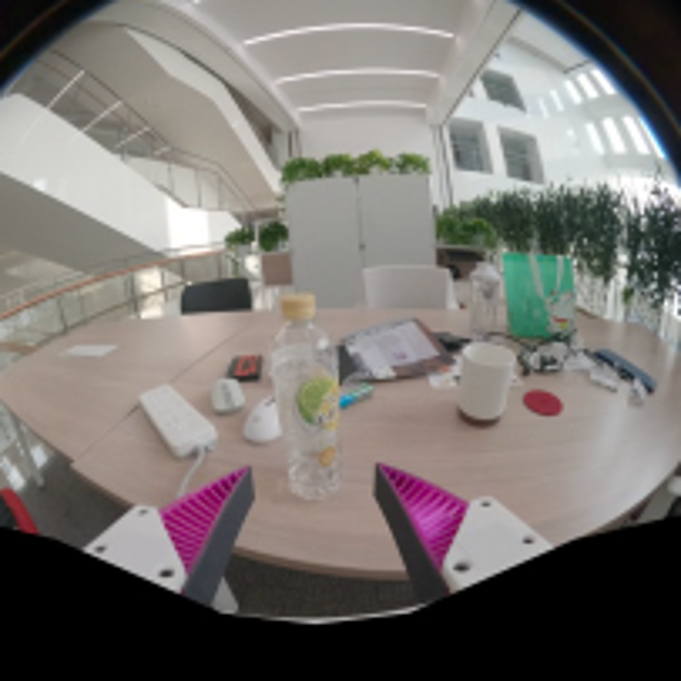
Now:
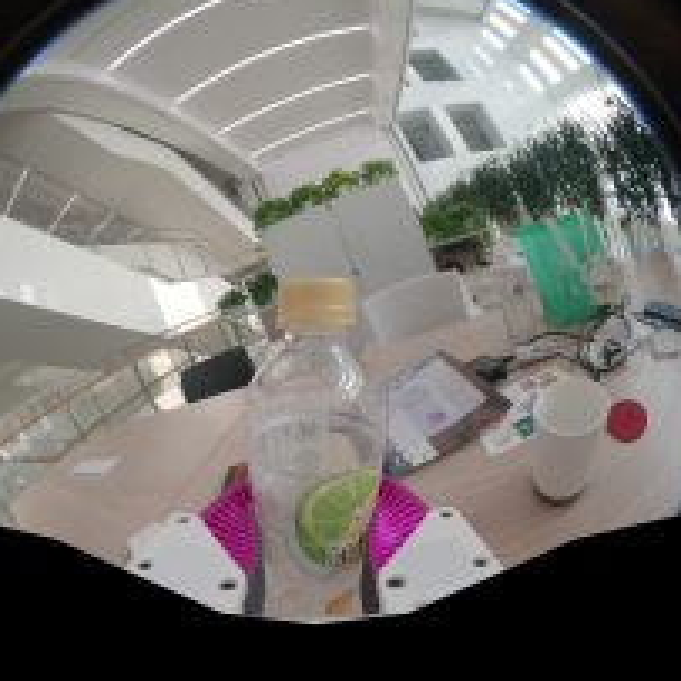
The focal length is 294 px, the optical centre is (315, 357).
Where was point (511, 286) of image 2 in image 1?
[482, 291]
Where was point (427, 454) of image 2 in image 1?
[388, 374]
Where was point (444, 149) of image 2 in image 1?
[484, 164]
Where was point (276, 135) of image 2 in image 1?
[327, 100]
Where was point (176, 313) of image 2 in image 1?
[181, 236]
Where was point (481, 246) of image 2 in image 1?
[483, 262]
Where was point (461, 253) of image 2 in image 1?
[463, 261]
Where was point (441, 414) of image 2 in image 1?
[403, 355]
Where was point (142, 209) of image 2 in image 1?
[178, 132]
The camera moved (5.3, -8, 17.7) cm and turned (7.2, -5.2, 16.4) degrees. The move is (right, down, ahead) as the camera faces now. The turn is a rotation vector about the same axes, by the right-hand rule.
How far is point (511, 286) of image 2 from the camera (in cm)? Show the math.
Same point in image 1: (482, 291)
Lens distortion: too large to triangulate
Depth by eye ≈ 48.3 cm
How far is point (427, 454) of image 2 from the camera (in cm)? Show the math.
Same point in image 1: (388, 374)
Lens distortion: too large to triangulate
Depth by eye ≈ 37.1 cm
